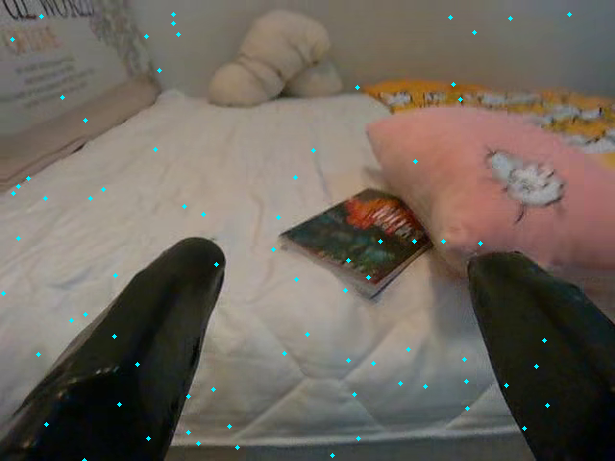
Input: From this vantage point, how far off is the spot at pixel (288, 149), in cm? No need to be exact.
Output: That's 84cm.
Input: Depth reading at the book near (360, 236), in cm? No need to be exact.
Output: About 51cm.
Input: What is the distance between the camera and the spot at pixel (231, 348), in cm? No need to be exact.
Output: 38cm, roughly.
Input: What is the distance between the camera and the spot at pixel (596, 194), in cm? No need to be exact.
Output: Depth: 38cm.
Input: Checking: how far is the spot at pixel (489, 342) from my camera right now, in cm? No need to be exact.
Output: I'd say 9cm.
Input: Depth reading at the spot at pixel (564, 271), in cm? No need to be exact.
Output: Depth: 37cm.
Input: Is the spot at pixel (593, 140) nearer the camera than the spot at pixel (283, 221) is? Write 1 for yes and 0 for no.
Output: 0
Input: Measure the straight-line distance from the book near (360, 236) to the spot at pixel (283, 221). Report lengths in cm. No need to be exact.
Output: They're about 12cm apart.
